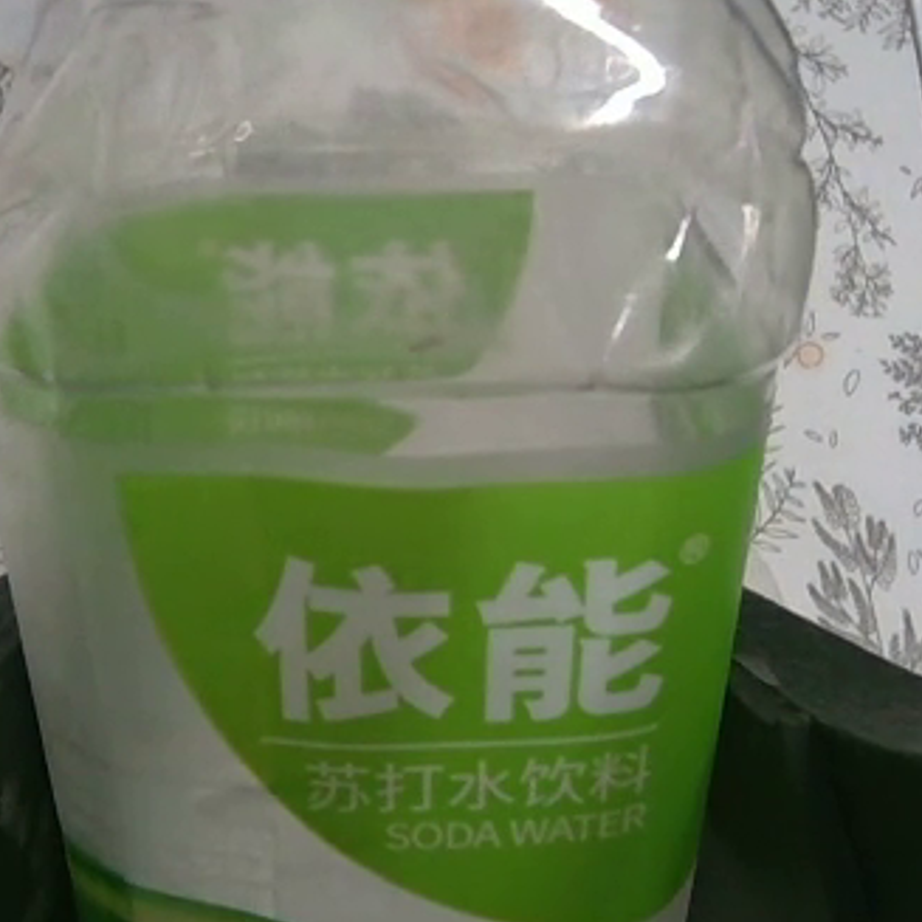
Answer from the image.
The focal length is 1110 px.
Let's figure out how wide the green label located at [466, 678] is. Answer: 37 millimetres
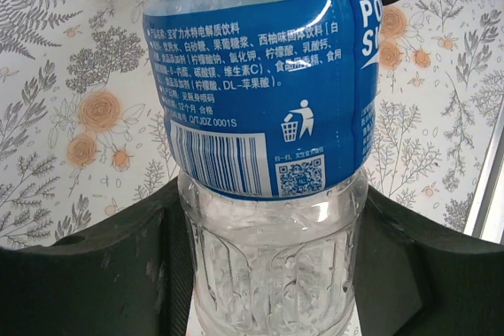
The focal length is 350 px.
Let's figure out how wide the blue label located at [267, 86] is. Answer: 53 millimetres
